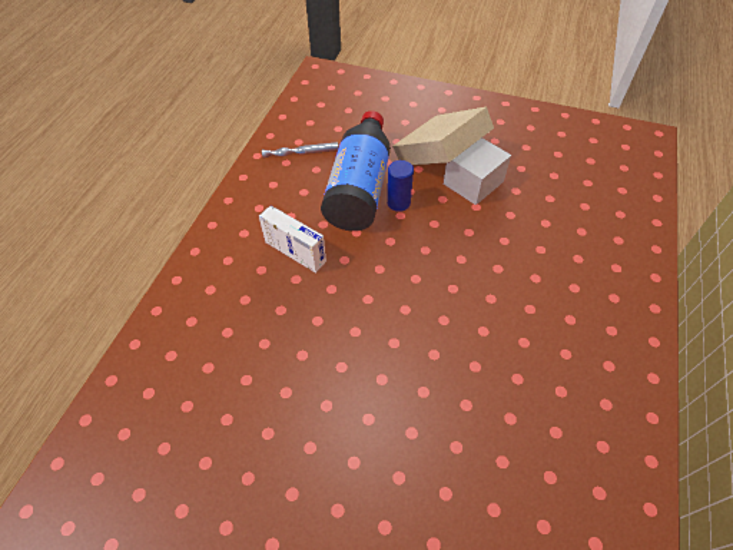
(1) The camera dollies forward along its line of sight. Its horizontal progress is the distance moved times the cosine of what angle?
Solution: about 55 deg
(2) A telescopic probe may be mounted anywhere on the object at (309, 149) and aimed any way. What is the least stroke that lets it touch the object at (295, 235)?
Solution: about 12.9 cm
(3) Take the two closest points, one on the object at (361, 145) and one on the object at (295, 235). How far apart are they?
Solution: about 3.8 cm
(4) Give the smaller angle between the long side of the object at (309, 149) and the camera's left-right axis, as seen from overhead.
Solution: about 8 deg
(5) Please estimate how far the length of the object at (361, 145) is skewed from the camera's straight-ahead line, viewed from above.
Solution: about 11 deg
